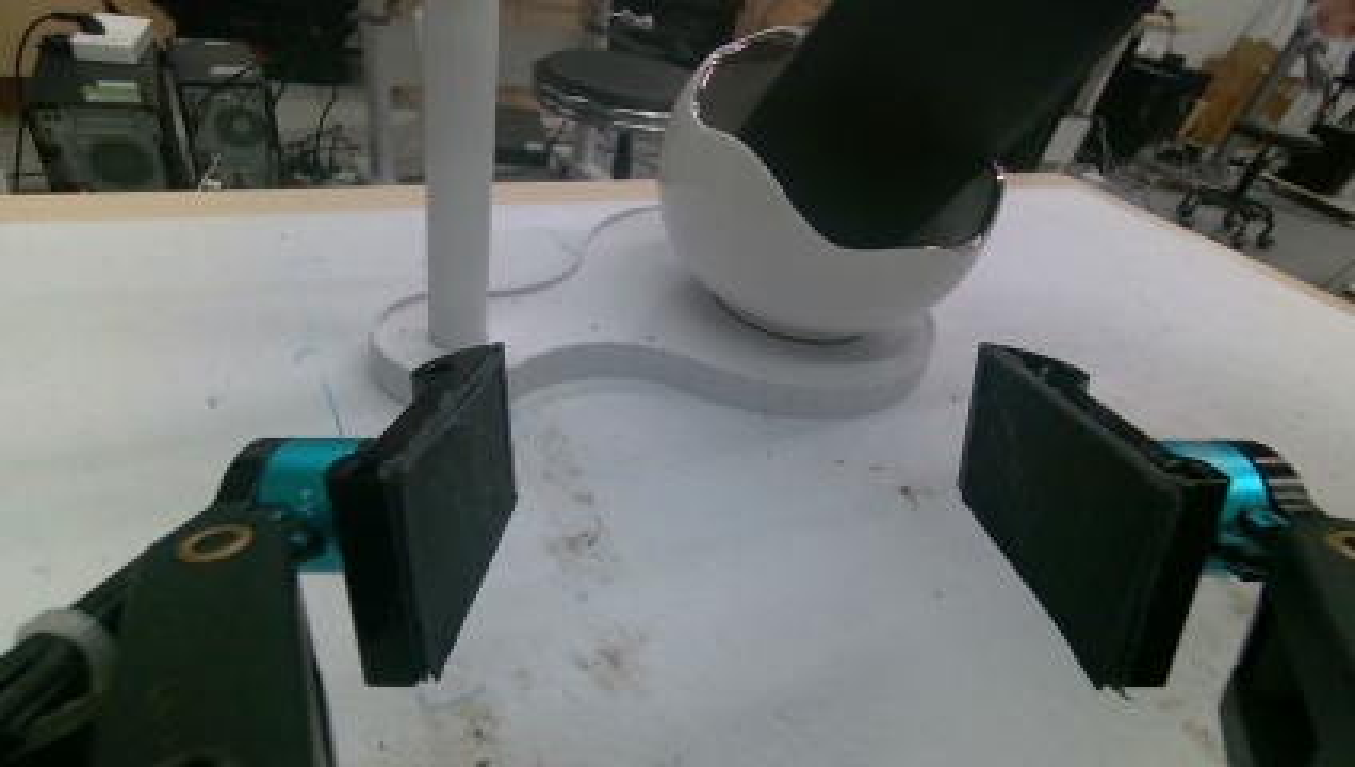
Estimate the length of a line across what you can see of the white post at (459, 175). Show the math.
Physical size ≈ 1.9 cm
Edge pixels: (426, 175), (490, 175)
Size in the image = 490 - 426 = 64 px
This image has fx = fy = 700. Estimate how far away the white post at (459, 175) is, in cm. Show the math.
Distance from the camera = focal length · physical size / size in the image = 700 · 1.9 / 64 = 20.8 cm
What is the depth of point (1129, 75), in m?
3.56
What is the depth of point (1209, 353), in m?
0.40
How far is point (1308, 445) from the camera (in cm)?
33.3
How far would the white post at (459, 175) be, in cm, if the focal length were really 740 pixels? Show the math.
Distance from the camera = focal length · physical size / size in the image = 740 · 1.9 / 64 = 22.0 cm
